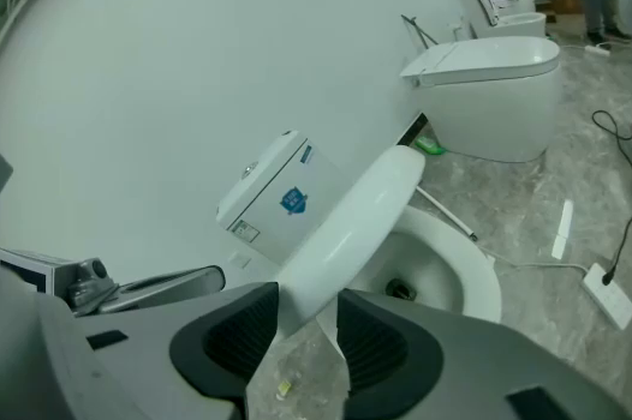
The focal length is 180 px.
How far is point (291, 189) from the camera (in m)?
0.473
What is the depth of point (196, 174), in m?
0.717
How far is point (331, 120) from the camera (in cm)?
88.5
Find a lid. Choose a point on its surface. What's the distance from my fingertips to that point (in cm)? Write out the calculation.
Where the fingertips would meet: pixel (301, 284), depth ≈ 10.7 cm
Lid: pixel (274, 159), depth ≈ 44.5 cm
Forward = object depth - fingertip depth = 44.5 - 10.7 = 33.8 cm
Right of the fingertips ≈ -8.9 cm
Down from the fingertips ≈ -15.5 cm
Total distance = sqrt(forward^2 + right^2 + down^2) = sqrt(33.8^2 + (-8.9)^2 + (-15.5)^2) = 38.2 cm
